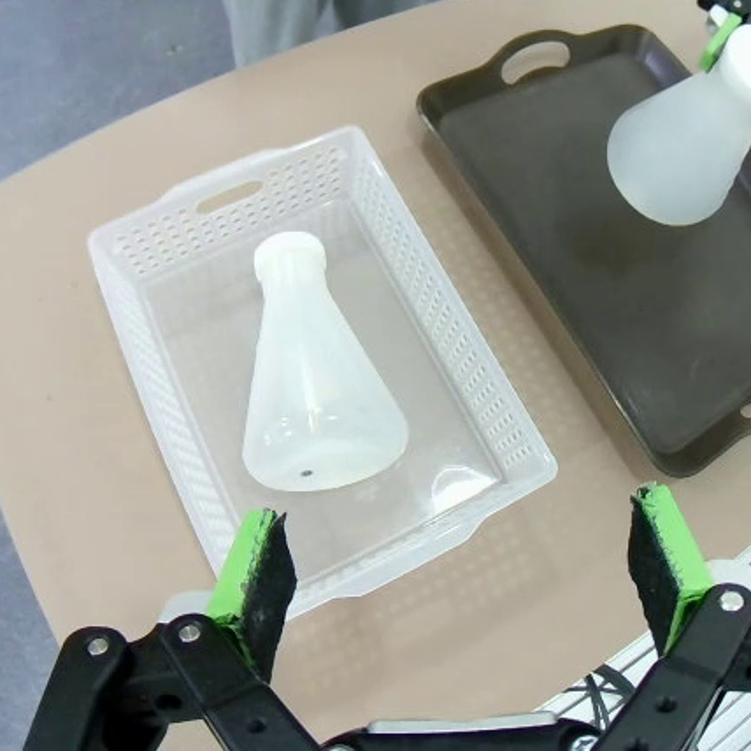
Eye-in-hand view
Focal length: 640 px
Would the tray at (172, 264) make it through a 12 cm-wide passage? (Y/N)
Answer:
N
